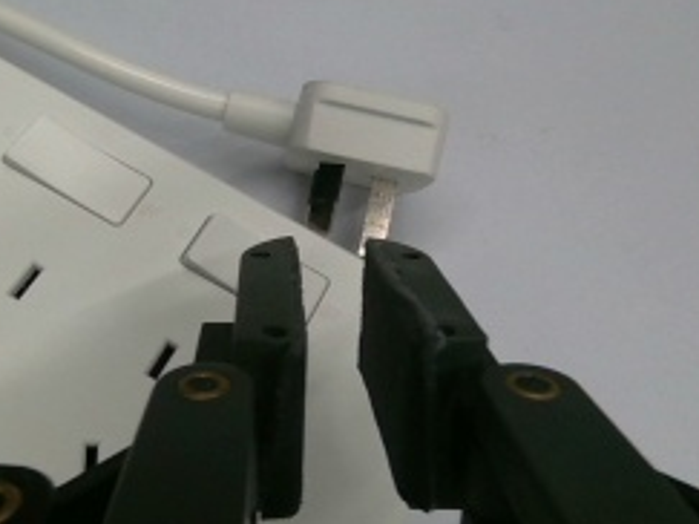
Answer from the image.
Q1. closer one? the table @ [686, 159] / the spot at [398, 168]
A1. spot at [398, 168]

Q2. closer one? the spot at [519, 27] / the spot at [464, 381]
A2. spot at [464, 381]

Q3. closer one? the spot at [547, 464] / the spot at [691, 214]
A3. spot at [547, 464]

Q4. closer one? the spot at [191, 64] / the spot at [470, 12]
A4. spot at [191, 64]

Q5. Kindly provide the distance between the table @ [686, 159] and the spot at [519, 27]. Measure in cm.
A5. 7.1

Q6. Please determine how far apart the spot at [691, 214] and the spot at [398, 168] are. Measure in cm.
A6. 11.4

